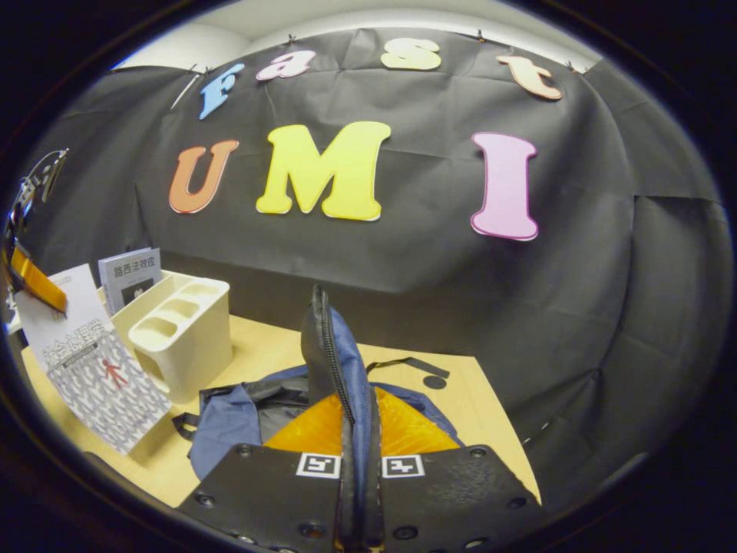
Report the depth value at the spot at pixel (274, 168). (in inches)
24.3 in.
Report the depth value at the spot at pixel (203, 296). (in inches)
17.1 in.
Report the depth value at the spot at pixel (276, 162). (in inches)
24.2 in.
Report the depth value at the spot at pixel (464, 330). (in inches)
23.7 in.
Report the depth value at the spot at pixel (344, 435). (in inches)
3.3 in.
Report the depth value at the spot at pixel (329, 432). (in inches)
3.4 in.
